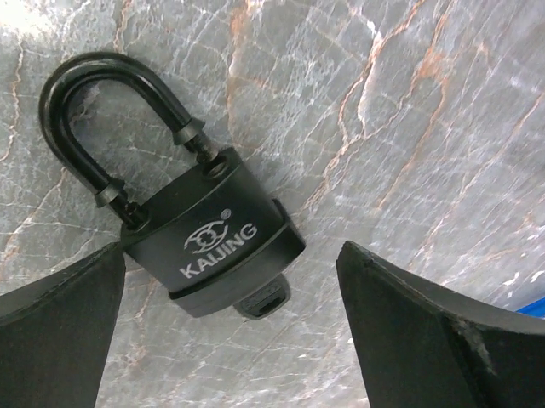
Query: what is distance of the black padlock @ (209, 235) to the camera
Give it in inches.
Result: 5in
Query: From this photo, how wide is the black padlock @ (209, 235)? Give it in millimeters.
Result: 43mm
